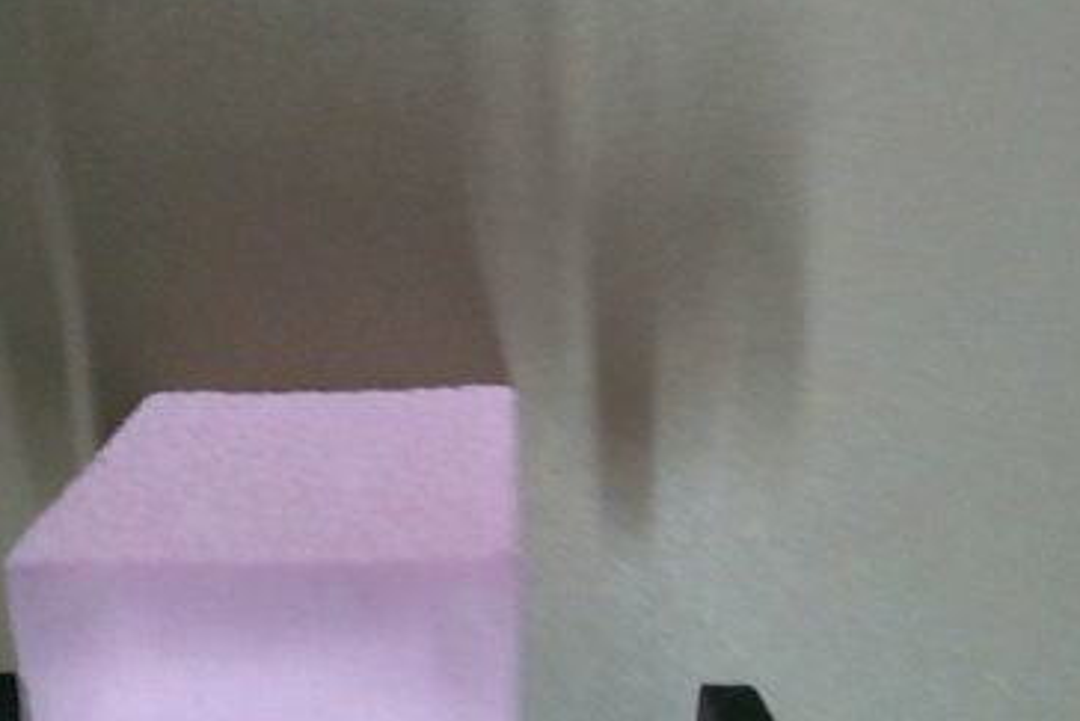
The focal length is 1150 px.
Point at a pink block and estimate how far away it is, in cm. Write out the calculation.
Location: (262, 606)
Edges: (31, 701), (515, 698)
Apparent size = sqrt((515 - 31)^2 + (701 - 698)^2) = 484 px
Actual size: about 5.2 cm
Distance from the camera = focal length * actual size / apparent size = 1150 * 5.2 / 484 = 12.4 cm
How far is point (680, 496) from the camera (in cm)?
18.6
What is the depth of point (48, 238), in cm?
18.3
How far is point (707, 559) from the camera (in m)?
0.188
